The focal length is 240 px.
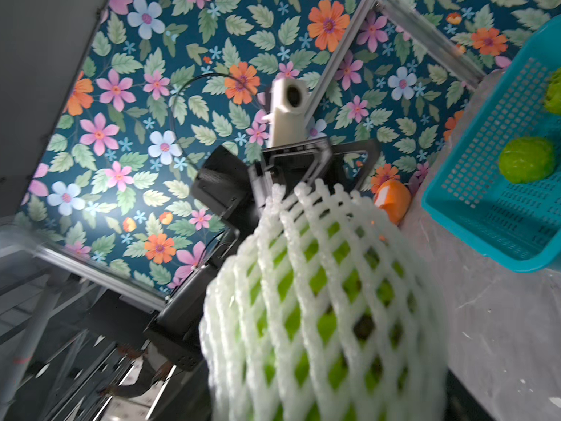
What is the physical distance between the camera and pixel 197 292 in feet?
1.29

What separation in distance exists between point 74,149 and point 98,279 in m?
0.35

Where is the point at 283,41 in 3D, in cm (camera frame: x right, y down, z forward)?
(1.4, -43.3, 66.9)

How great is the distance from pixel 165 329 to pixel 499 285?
1.808ft

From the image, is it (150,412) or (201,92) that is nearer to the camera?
(150,412)

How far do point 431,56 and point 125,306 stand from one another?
1221mm

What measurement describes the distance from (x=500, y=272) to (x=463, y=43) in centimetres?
57.7

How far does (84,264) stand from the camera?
796 mm

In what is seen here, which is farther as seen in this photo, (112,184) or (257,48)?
(112,184)

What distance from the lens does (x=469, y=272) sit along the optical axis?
40.2cm

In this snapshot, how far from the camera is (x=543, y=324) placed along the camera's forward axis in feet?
0.88

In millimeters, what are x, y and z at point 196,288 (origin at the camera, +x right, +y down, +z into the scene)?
(-123, 109, 391)

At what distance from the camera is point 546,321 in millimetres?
267

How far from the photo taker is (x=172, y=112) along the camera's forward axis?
713mm

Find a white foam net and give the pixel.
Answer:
(317, 296)

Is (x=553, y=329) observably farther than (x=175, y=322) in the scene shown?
No

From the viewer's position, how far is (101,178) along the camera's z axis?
75.3cm

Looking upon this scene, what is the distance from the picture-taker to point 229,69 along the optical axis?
687 millimetres
